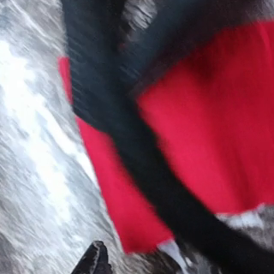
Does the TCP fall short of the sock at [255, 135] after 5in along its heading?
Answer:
No.
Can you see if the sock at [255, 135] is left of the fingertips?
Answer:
No.
